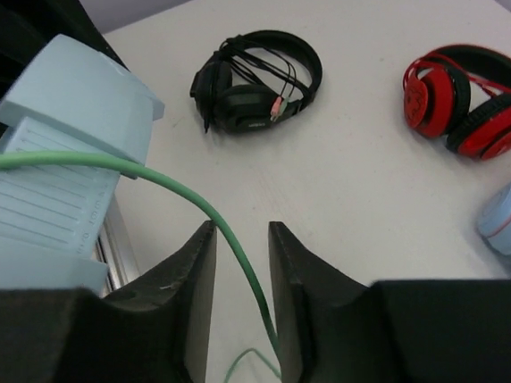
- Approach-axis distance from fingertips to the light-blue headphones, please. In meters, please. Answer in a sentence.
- The axial distance from the jaws to the light-blue headphones is 0.116 m.
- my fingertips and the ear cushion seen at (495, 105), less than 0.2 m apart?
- no
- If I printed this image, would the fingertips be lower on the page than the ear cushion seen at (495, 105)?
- Yes.
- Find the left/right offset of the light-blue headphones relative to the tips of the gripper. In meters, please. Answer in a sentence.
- The lateral shift required before the jaws line up with the light-blue headphones is 0.266 m right.
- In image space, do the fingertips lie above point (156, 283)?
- Yes.
